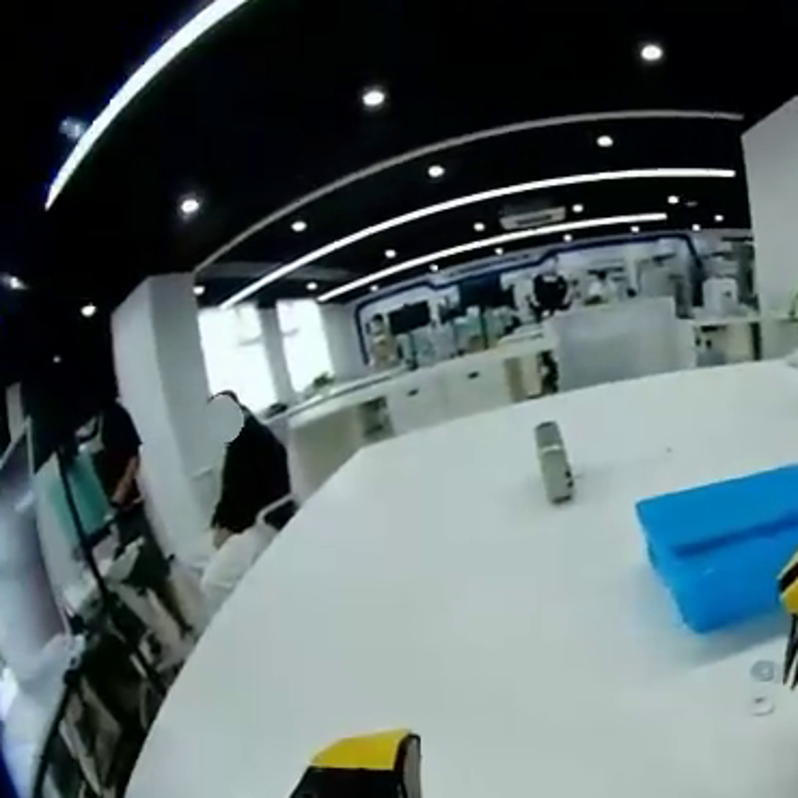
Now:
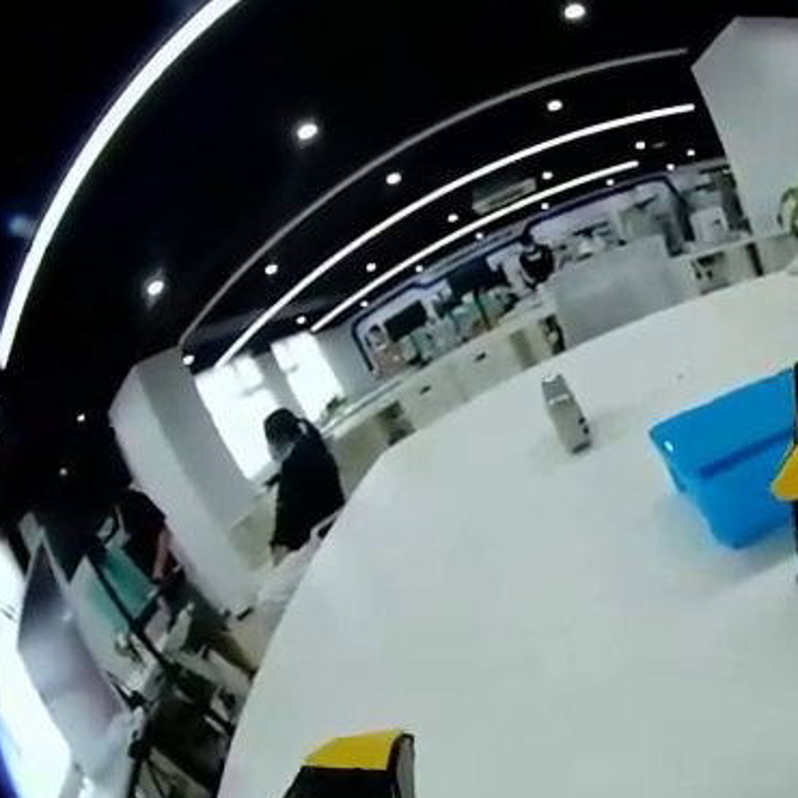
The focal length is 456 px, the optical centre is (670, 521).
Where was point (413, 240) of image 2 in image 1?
[436, 238]
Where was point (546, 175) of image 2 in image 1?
[577, 208]
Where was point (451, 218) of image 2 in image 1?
[477, 227]
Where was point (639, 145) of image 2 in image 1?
[672, 199]
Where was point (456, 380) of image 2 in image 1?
[444, 392]
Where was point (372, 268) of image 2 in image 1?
[390, 255]
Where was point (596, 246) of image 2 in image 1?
[606, 290]
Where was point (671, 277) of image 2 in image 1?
[673, 340]
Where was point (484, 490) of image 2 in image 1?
[458, 517]
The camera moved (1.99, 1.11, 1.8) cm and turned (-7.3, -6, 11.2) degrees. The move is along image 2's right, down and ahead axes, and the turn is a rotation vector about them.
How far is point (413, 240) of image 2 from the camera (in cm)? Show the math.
Match in image 1: (436, 238)
Lens distortion: too large to triangulate
Estimated depth ≈ 391.2 cm
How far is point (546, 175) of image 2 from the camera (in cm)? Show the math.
Match in image 1: (577, 208)
Lens distortion: too large to triangulate
Estimated depth ≈ 382.8 cm
